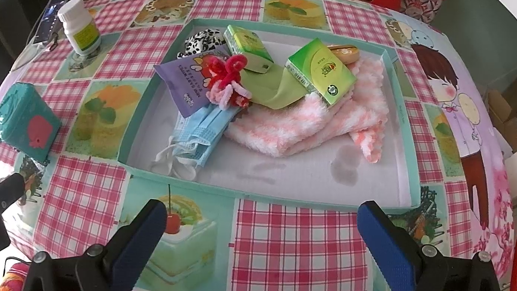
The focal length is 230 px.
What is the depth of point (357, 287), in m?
0.160
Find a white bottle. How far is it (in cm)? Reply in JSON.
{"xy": [82, 33], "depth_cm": 26.9}
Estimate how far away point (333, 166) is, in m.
0.221
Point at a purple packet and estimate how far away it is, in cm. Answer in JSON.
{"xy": [186, 75], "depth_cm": 21.5}
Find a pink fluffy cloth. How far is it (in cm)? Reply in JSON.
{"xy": [298, 128], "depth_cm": 20.9}
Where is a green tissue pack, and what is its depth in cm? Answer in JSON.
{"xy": [321, 72], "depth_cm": 21.1}
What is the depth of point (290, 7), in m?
0.370
